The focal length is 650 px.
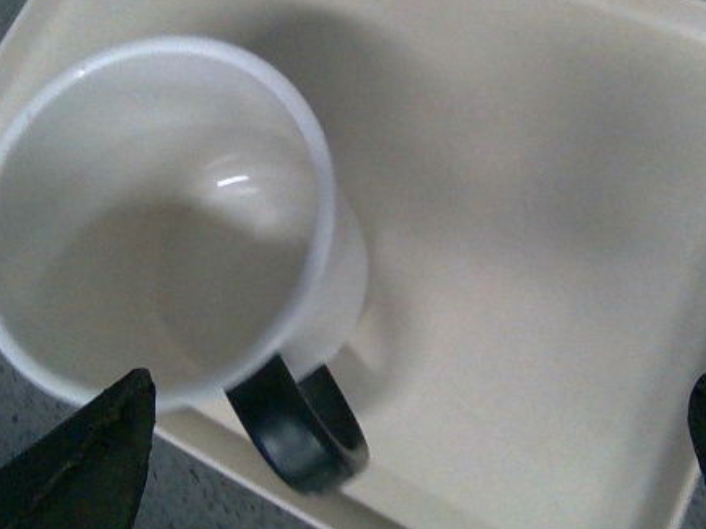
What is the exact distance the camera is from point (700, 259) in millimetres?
213

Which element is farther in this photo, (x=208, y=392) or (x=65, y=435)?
(x=208, y=392)

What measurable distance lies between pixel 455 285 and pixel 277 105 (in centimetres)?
9.5

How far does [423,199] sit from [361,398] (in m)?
0.074

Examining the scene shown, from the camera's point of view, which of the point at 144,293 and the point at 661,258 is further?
the point at 144,293

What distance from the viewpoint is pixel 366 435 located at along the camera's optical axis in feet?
0.714

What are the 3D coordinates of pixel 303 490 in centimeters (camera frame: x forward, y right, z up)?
(16.0, -1.2, -5.6)

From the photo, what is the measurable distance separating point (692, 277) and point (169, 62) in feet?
0.581

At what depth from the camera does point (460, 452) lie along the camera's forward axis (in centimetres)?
21.2

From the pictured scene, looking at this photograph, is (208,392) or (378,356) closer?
(208,392)

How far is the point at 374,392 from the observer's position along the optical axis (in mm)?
221

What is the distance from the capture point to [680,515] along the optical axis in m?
0.191

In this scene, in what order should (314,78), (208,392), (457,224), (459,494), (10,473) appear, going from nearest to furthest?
1. (10,473)
2. (208,392)
3. (459,494)
4. (457,224)
5. (314,78)

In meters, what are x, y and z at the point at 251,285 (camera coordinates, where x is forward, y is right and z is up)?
(0.237, -0.037, -0.008)

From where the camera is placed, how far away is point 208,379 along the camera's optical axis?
14.5 centimetres

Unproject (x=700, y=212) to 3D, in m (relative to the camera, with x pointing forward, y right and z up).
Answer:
(0.217, 0.119, 0.018)

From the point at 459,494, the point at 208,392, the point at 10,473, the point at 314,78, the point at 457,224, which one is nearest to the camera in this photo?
the point at 10,473

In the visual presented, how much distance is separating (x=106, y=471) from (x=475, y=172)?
0.179 metres

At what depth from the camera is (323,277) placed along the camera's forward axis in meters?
0.148

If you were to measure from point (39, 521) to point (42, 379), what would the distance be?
8.8 centimetres

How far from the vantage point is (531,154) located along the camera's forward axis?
0.760ft

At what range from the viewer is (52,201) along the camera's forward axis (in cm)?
18.1

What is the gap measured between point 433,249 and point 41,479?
0.559ft
